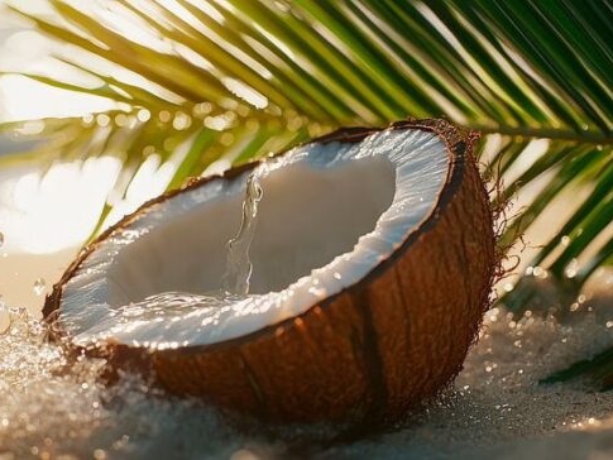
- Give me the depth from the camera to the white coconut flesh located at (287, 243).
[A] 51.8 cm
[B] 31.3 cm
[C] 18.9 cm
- [A] 51.8 cm
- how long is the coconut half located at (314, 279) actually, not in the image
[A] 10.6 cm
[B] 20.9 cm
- [A] 10.6 cm
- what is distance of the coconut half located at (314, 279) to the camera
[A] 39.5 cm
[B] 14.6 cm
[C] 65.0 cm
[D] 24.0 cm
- [A] 39.5 cm
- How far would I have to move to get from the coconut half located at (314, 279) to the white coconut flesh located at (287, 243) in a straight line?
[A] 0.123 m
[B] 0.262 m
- [A] 0.123 m
